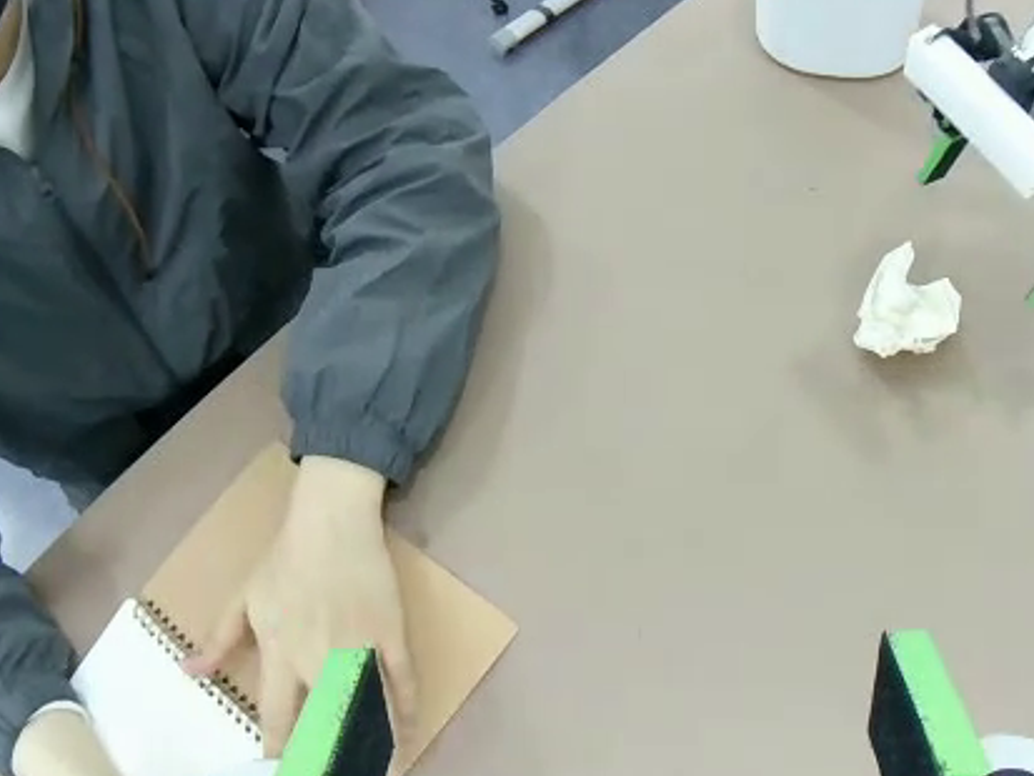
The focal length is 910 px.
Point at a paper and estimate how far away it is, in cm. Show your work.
Location: (907, 304)
Endpoints: (869, 280), (936, 347)
Span in pixels = √((936 - 869)² + (347 - 280)²) = 95 px
Real span ≈ 5.9 cm
Depth = focal length × real span / span in pixels = 910 × 5.9 / 95 = 56.5 cm
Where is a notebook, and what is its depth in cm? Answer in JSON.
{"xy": [434, 647], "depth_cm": 49.2}
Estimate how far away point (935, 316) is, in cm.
53.9
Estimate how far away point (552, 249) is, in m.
0.616
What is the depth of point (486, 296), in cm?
55.9
